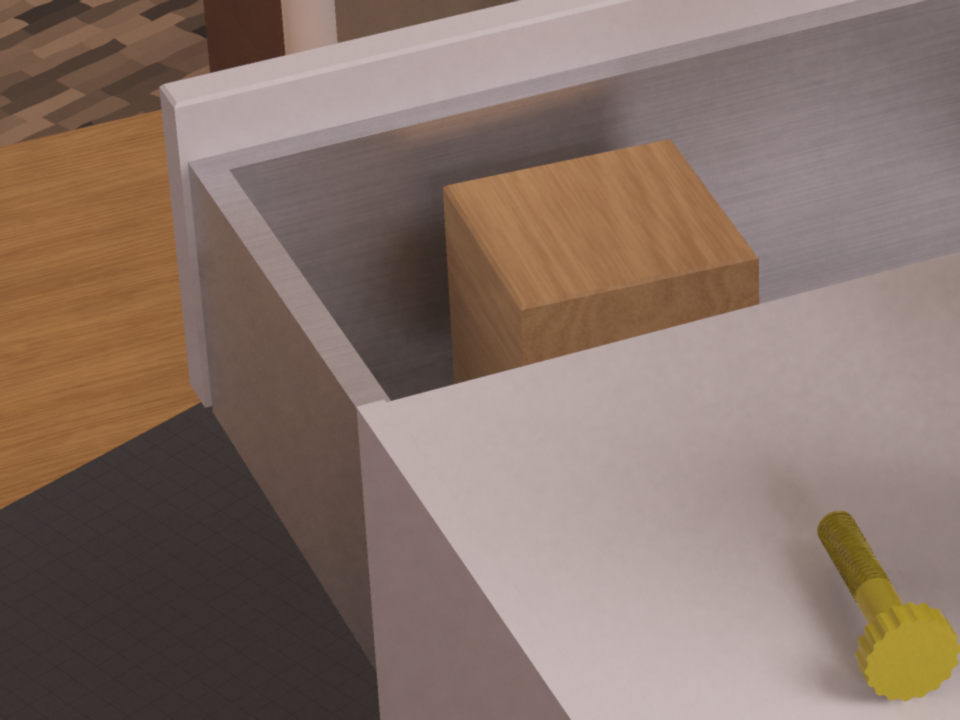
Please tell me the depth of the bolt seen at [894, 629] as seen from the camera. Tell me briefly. About 76.1 centimetres.
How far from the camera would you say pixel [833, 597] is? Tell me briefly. The camera is 80.0 centimetres from pixel [833, 597].
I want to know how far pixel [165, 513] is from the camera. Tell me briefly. That's 136.1 centimetres.
